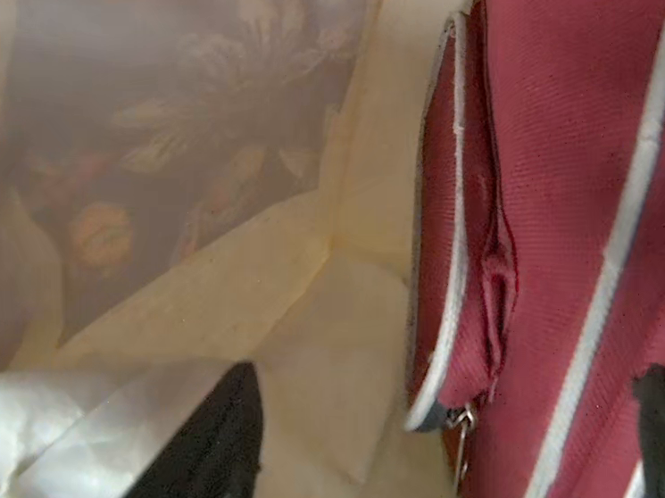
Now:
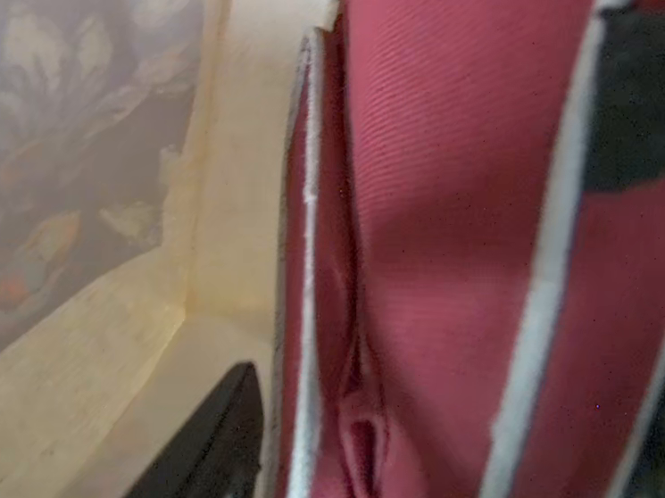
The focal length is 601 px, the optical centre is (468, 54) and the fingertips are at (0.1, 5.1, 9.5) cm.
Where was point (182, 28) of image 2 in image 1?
[351, 7]
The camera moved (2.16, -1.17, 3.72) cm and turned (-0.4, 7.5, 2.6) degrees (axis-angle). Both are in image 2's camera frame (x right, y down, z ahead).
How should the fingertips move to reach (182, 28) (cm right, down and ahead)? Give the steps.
In image 1: (351, 7)
Lens distortion: small
With the camera's turn undone = (351, 7) rotated by (0.4, -7.5, -2.6) degrees = (264, 8)
Shift in x = 264 - 182 = 82 px
Pixels from centre = 264 - 468 = -204 px
Depth = (focal length * move right - pixels from centre * move ahead) / shift = (601 * 2.16 - (-204) * 3.72) / 82 = (1298.16 - (-758.88)) / 82 = 2057.04 / 82 = 25.1 cm
Right of the camera = (x - centre x) * depth / focal length = (182 - 468) * 25.1 / 601 = -11.9 cm
Down from the camera = (y - centre y) * depth / focal length = (28 - 54) * 25.1 / 601 = -1.1 cm
Offset = (right, down, depth) - fingertips = (-11.9, -1.1, 25.1) - (0.1, 5.1, 9.5) = (-12.0, -6.2, 15.6) cm
Would closing now pinch that exact spot? no
